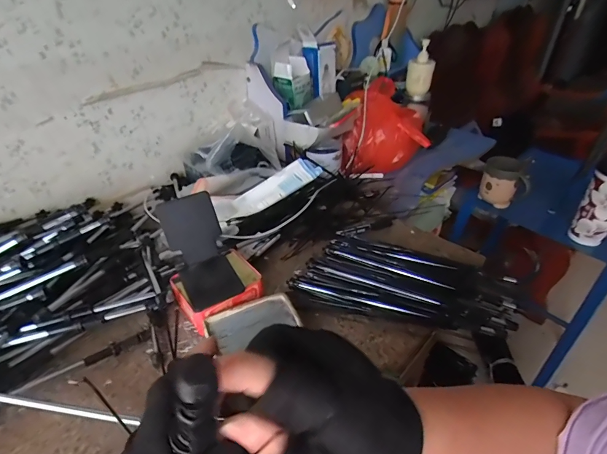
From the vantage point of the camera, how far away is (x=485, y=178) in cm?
86.5

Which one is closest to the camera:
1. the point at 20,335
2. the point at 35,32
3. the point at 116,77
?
the point at 20,335

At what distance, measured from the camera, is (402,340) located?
1.689ft

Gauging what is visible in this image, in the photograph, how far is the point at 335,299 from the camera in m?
0.564

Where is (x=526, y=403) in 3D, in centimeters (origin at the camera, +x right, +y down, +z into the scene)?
(17.8, 14.1, 28.4)

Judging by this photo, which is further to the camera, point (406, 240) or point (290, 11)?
point (290, 11)

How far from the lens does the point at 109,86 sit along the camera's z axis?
26.98 inches

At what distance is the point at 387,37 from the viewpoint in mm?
1139

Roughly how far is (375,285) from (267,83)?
0.562 meters

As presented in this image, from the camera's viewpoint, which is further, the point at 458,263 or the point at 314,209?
the point at 314,209

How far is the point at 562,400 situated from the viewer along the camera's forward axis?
0.961 ft

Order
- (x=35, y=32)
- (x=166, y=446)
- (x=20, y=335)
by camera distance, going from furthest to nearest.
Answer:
(x=35, y=32), (x=20, y=335), (x=166, y=446)

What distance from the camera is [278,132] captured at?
0.910 metres

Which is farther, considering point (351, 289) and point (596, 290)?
point (596, 290)

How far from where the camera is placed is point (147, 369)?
19.41 inches

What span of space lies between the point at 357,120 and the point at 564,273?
1.077 metres

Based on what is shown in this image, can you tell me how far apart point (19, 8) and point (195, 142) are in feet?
1.291

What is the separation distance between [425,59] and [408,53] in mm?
143

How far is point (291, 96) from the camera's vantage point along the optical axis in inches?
35.44

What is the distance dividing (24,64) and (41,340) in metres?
0.444

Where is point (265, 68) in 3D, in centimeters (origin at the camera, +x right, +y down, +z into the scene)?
(-9.5, -39.9, 89.2)

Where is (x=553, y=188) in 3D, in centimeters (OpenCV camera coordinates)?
(59.1, -9.1, 83.7)

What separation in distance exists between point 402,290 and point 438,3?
55.25 inches
